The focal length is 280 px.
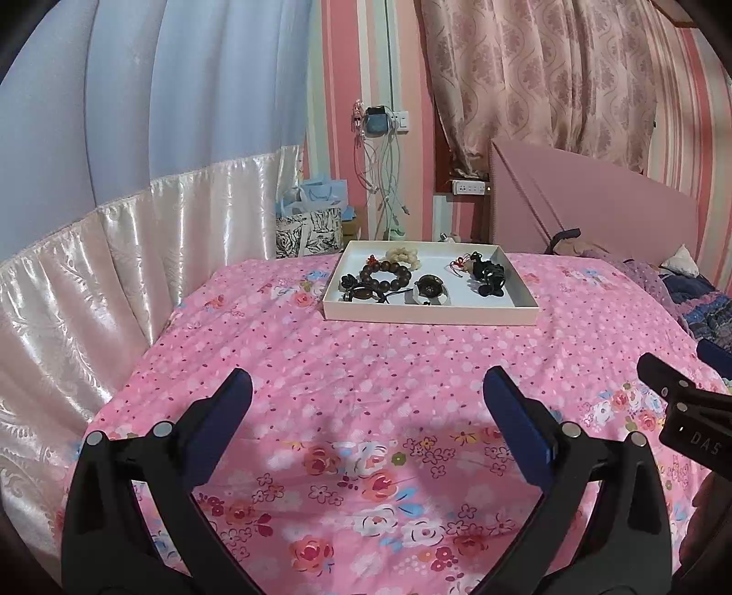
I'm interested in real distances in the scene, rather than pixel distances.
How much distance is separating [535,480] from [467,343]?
0.320 m

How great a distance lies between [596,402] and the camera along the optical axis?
24.1 centimetres

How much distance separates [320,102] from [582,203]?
1.271 m

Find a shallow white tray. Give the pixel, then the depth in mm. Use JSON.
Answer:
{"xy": [431, 315], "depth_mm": 398}

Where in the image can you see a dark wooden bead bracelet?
(387,275)

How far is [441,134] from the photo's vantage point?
102.2cm

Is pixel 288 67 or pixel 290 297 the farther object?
pixel 288 67

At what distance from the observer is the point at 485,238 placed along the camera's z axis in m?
1.185

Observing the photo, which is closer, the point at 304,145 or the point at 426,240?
the point at 304,145

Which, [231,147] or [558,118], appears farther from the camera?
[558,118]

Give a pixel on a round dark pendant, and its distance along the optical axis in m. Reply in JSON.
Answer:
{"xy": [431, 287], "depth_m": 0.446}

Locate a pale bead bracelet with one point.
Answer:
(403, 254)

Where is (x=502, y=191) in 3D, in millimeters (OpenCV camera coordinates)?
(560, -410, 1014)

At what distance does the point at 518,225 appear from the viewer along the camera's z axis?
3.466 feet

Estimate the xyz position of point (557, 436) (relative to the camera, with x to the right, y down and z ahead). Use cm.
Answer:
(5.6, 4.2, 6.1)

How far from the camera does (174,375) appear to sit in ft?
0.999

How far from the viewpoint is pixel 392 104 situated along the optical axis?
970 millimetres

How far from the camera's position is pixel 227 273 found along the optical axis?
56.5cm

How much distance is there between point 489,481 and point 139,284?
0.524m

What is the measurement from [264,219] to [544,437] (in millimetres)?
710

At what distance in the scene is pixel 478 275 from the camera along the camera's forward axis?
0.506 meters
